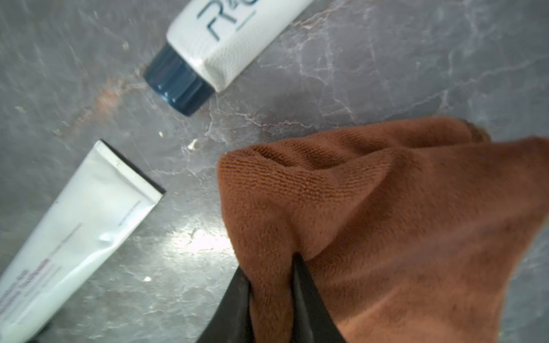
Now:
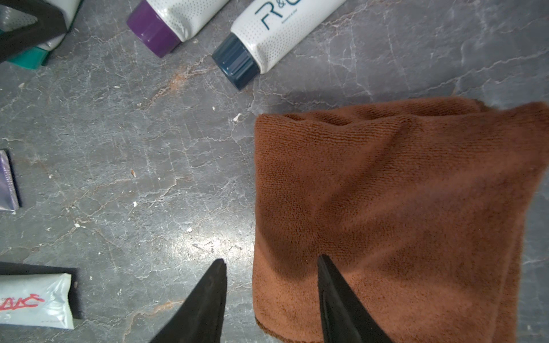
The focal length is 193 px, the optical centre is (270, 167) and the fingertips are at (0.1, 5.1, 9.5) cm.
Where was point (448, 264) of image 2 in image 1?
[441, 307]
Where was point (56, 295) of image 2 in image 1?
out of view
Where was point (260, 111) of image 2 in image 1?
[221, 136]
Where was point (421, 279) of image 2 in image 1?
[413, 324]
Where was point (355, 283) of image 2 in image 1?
[345, 336]
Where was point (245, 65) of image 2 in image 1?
[191, 88]
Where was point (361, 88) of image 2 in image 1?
[340, 105]
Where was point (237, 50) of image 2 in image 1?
[178, 69]
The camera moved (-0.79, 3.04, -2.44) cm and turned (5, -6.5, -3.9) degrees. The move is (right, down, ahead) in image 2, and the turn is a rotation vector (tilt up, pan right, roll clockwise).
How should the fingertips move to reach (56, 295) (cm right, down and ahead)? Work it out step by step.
Same point in image 1: out of view, so can't triangulate
Estimated depth ~ 17.5 cm
Right of the camera ~ -19.5 cm
Down from the camera ~ 10.9 cm
Offset = (right, down, depth) - fingertips = (-19.5, 10.9, 17.5) - (0.1, 5.1, 9.5) = (-19.6, 5.8, 8.0) cm
Would the fingertips close on that exact spot? no
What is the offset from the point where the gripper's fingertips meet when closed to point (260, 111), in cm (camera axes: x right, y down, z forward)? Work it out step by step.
Same point in image 1: (221, 136)
Lens distortion: small
With the camera's turn undone = (221, 136) rotated by (-5, 6.5, 3.9) degrees = (246, 151)
Disparity in y = 151 - 111 = 40 px
Pixels from centre = 151 - 167 = -16 px
Depth = (focal length * move down - pixels from centre * move ahead) / disparity = (193 * 3.04 - (-16) * (-2.44)) / 40 = (586.72 - 39.04) / 40 = 547.68 / 40 = 13.7 cm
Right of the camera ~ -0.7 cm
Down from the camera ~ -3.7 cm
Offset = (right, down, depth) - fingertips = (-0.7, -3.7, 13.7) - (0.1, 5.1, 9.5) = (-0.8, -8.8, 4.2) cm
Would the fingertips close on that exact spot? no
